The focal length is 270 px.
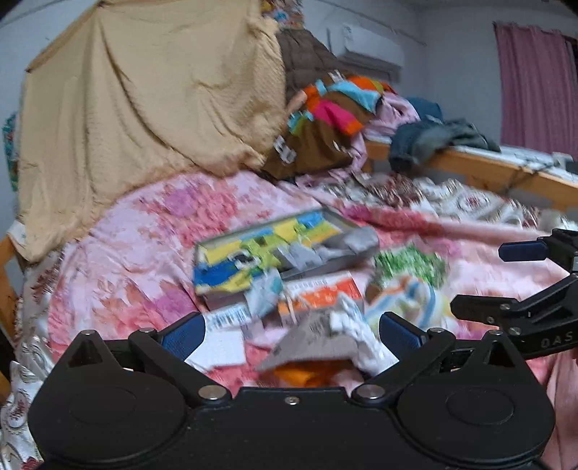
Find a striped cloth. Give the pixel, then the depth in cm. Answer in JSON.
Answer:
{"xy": [408, 304], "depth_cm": 32.7}

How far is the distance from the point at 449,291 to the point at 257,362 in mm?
321

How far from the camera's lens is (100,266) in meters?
0.43

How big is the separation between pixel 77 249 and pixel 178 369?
0.68 m

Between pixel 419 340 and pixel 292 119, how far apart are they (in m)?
0.99

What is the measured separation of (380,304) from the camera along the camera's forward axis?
0.33 m

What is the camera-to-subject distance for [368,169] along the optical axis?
0.88m

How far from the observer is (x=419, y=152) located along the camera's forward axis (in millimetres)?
650

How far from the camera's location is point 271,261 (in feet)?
1.91

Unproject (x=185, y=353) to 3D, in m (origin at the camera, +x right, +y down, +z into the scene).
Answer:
(-0.049, 0.048, 0.110)

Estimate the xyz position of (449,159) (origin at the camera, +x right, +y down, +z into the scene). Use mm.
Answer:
(433, -248, 625)

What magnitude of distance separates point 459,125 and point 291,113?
2.007 feet

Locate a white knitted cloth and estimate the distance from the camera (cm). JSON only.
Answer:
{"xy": [361, 333], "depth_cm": 26.9}

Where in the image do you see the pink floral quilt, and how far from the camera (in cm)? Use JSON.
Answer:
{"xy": [145, 231], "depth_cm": 68.9}

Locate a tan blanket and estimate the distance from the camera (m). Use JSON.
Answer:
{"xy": [145, 90], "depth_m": 0.862}

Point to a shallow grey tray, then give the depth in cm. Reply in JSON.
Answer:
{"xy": [338, 263], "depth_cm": 48.5}

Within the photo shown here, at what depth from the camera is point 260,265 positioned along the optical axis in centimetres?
57.7

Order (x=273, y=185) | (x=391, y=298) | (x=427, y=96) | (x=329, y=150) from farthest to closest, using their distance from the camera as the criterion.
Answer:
1. (x=427, y=96)
2. (x=273, y=185)
3. (x=329, y=150)
4. (x=391, y=298)

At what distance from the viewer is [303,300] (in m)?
0.41

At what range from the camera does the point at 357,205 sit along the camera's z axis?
2.318 feet

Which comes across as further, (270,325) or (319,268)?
(319,268)

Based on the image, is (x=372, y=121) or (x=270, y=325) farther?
(x=372, y=121)
